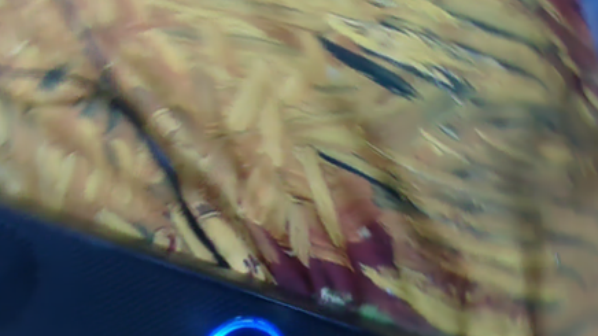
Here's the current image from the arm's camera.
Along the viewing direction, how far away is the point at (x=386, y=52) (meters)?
0.340m

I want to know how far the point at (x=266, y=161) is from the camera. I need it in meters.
0.326m

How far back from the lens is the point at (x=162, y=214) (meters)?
0.314m

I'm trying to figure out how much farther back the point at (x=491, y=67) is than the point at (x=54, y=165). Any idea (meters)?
0.048m

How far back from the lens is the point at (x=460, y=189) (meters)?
0.346m

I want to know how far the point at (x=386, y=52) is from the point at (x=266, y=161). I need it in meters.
0.088m

